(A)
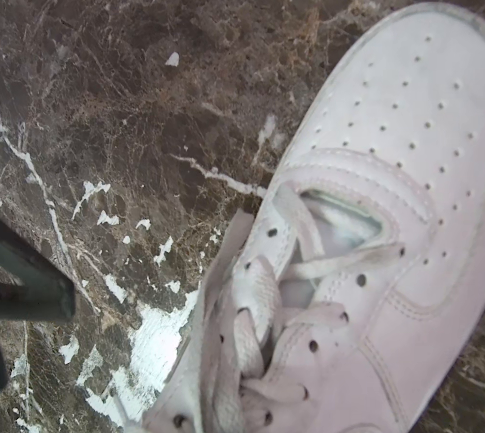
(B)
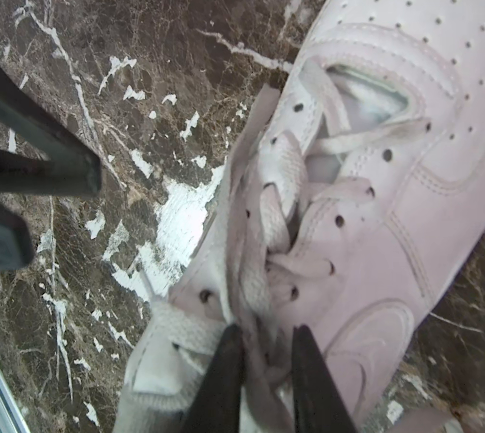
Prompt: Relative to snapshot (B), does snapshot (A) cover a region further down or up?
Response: up

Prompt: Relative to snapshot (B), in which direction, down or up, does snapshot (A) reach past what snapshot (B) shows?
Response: up

